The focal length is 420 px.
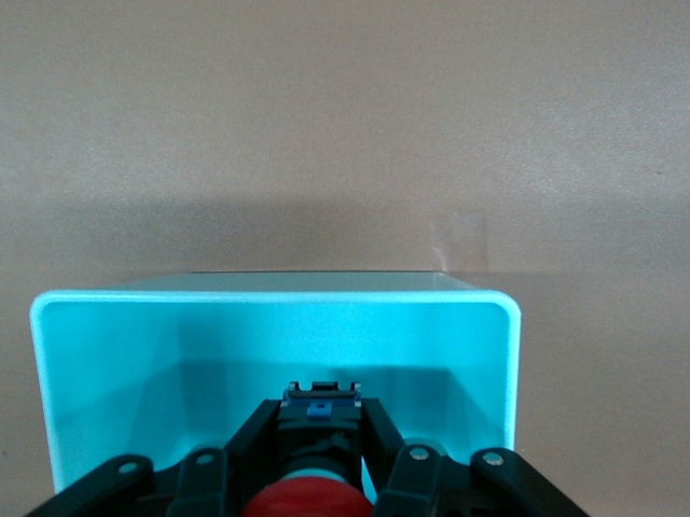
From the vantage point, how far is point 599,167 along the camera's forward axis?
172 millimetres

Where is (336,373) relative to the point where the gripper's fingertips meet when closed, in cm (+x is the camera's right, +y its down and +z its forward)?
(0.5, -1.2, 2.8)

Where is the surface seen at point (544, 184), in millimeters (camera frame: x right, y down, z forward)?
(82, -33, 174)

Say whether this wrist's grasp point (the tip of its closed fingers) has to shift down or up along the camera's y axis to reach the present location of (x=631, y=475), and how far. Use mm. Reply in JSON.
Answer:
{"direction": "down", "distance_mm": 36}

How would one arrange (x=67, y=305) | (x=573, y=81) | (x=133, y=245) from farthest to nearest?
(x=133, y=245) → (x=573, y=81) → (x=67, y=305)

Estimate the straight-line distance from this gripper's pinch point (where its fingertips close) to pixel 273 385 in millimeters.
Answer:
40

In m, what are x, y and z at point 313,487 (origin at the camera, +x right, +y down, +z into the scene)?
(-0.008, 0.052, 0.096)

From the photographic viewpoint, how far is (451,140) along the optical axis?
0.174m

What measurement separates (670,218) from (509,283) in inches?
2.78

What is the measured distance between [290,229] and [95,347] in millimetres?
86

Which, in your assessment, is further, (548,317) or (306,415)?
(548,317)

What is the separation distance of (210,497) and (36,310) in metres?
0.079

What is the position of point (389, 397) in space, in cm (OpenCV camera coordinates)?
(1.9, 6.2, 19.2)

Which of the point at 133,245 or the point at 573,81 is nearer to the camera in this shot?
the point at 573,81

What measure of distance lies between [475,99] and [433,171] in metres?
0.033

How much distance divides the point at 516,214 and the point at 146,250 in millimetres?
166

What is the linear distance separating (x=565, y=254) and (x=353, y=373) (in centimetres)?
10.7

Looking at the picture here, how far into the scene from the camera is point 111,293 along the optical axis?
0.399 ft

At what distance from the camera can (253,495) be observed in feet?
0.301

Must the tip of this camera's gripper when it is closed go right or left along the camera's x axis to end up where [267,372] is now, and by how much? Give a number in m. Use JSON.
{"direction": "left", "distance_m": 0.027}

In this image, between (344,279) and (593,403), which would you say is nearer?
(344,279)

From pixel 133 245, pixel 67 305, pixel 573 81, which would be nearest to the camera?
pixel 67 305

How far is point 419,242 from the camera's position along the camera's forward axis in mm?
182

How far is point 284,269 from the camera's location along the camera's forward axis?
0.616 feet

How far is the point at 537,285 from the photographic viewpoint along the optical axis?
0.181 meters

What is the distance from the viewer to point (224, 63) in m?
0.176

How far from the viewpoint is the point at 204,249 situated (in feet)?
0.619
